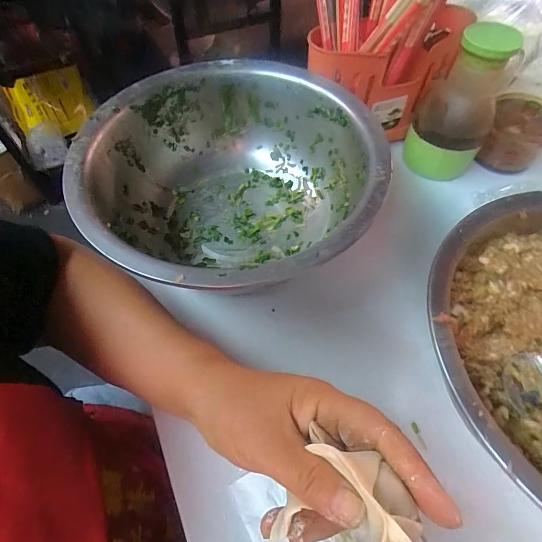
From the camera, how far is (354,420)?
0.190 meters

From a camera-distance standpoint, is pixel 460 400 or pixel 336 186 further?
pixel 336 186

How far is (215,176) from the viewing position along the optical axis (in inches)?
17.44

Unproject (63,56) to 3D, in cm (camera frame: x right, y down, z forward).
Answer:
(-64.7, -67.0, 107.9)

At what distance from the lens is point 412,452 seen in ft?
0.572

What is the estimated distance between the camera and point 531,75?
1.399 feet

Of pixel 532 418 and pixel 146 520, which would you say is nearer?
pixel 532 418

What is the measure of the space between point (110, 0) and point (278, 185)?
0.985 m

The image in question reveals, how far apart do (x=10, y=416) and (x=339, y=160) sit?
13.91 inches

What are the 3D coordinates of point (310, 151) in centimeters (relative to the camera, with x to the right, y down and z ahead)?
(4.6, -14.0, 41.5)

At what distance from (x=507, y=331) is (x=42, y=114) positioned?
5.228 ft

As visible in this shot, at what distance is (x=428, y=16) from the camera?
342 millimetres

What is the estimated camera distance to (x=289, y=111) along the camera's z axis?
0.403 metres

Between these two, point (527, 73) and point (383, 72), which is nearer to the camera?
point (383, 72)

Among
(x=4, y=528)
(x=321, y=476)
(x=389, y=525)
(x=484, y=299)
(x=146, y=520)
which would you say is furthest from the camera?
(x=146, y=520)

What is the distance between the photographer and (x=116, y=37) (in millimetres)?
1027

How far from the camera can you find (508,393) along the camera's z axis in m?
0.270

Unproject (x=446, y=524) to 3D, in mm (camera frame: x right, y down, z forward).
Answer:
(76, 109, 160)

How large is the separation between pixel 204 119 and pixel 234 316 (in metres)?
0.240

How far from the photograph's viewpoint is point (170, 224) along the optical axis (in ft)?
1.318

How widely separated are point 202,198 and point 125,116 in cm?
12.0

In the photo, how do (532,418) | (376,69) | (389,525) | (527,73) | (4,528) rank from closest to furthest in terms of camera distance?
(389,525)
(4,528)
(532,418)
(376,69)
(527,73)

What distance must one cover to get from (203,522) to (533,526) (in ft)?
0.785
